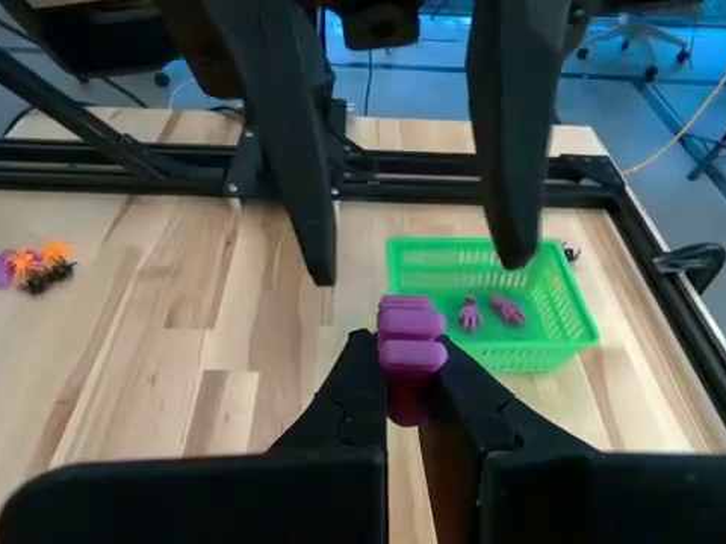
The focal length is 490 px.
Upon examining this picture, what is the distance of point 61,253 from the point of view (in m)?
0.464

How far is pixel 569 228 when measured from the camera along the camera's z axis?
20.81 inches

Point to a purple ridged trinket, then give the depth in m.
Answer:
(409, 336), 0.101 m

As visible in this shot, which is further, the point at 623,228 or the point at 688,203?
the point at 688,203

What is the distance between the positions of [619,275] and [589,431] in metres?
0.184

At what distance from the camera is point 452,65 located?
273.9cm

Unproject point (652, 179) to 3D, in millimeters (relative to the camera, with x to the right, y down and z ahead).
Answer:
(1265, -407, 2117)

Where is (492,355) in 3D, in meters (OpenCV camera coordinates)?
(0.099, 0.064, 0.376)

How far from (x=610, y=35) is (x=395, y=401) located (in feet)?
11.934

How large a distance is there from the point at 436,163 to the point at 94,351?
15.83 inches

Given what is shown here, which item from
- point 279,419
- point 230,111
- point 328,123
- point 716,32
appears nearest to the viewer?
point 279,419

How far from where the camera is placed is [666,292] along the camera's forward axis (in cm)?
45.2

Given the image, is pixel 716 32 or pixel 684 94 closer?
pixel 684 94

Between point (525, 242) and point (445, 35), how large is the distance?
329.0cm

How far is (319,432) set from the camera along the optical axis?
0.063 metres

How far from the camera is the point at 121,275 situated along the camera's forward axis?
453 mm

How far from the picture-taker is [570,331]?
15.27 inches

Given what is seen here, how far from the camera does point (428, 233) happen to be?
51.4 centimetres
